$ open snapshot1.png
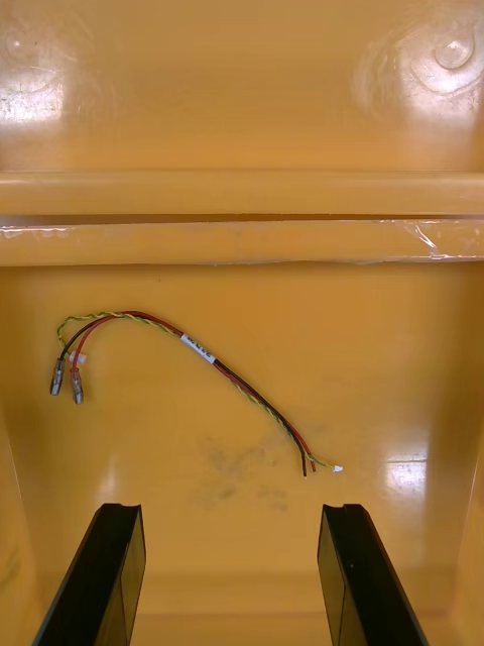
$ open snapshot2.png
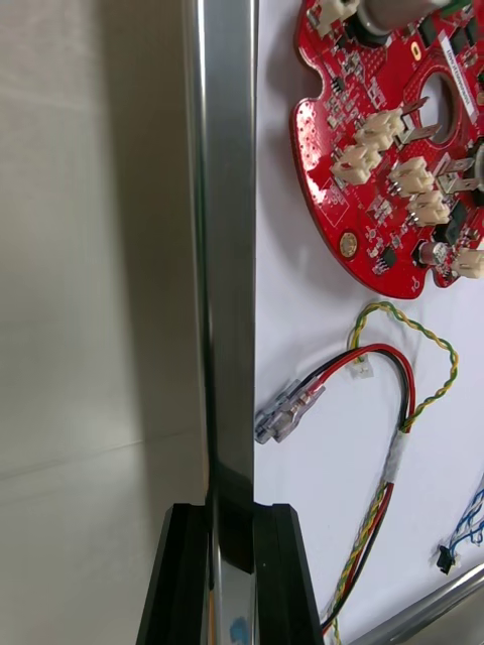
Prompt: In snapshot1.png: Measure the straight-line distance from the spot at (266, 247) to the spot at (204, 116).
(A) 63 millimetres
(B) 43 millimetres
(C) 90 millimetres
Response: (C)

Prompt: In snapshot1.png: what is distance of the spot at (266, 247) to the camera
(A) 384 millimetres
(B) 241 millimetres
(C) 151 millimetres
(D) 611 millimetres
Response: (C)

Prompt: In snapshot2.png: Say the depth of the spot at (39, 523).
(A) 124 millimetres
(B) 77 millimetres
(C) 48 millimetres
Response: (A)

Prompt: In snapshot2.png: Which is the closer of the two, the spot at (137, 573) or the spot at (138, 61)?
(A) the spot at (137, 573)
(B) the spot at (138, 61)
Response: (B)

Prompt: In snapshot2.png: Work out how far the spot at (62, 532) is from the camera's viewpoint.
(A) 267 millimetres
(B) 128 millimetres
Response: (B)

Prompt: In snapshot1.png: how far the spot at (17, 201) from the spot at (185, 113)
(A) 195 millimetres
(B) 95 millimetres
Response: (B)

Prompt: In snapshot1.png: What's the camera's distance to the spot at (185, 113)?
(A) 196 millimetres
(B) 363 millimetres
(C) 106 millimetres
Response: (A)

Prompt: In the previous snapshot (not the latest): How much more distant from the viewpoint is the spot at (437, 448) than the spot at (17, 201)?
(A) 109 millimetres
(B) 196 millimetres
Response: (A)

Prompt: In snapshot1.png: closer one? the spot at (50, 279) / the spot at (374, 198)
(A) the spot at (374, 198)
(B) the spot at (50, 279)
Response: (A)

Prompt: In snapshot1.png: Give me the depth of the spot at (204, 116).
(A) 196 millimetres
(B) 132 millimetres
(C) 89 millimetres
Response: (A)

